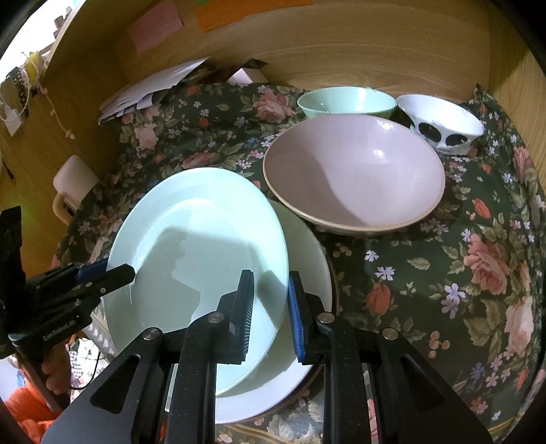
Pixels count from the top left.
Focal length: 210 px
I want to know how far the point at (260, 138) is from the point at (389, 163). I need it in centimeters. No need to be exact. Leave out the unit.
19
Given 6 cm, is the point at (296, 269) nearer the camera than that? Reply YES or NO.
NO
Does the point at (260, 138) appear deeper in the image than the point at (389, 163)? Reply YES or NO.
YES
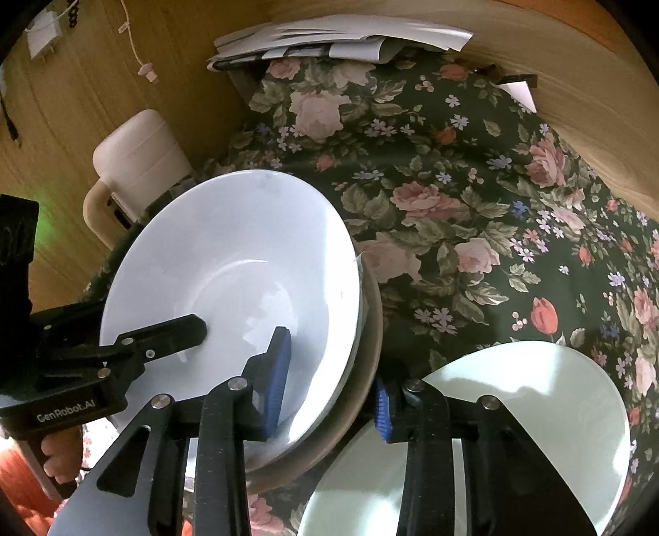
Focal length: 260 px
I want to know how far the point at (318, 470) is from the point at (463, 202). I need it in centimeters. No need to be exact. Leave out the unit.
22
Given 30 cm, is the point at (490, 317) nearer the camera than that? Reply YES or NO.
YES
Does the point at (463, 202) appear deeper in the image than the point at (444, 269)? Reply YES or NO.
YES
